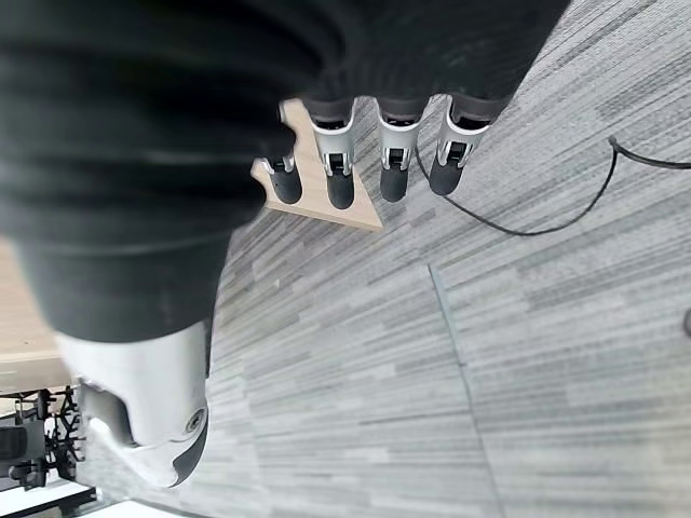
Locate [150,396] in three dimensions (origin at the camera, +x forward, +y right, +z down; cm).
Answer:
(7.1, -3.8, 2.5)

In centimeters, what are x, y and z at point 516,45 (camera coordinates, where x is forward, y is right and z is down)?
(7.1, 3.9, -4.8)

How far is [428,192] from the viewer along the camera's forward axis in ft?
2.473

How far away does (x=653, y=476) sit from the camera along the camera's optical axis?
0.482m

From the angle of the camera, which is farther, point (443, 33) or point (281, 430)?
point (281, 430)

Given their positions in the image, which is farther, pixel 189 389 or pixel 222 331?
pixel 222 331

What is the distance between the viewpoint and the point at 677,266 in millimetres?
460

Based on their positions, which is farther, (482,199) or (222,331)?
(222,331)

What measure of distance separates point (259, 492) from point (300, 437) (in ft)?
1.195

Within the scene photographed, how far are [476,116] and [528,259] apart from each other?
0.573m

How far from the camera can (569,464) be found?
0.559 meters

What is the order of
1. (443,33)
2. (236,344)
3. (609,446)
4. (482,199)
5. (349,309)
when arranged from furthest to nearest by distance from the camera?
1. (236,344)
2. (349,309)
3. (482,199)
4. (609,446)
5. (443,33)

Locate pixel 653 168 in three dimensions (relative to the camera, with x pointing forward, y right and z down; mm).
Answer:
(479, 461, -152)

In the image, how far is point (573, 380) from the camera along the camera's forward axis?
0.555 m

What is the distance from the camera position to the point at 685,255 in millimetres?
454

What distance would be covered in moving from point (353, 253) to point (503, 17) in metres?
0.851

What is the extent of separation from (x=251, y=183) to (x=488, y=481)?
78.4cm

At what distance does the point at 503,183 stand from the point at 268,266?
2.690 ft

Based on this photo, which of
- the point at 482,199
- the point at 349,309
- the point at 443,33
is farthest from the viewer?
the point at 349,309

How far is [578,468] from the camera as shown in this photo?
0.550m

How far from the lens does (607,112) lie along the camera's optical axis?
20.40 inches

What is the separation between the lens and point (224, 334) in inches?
57.90

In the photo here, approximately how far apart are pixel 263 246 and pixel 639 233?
3.388 feet
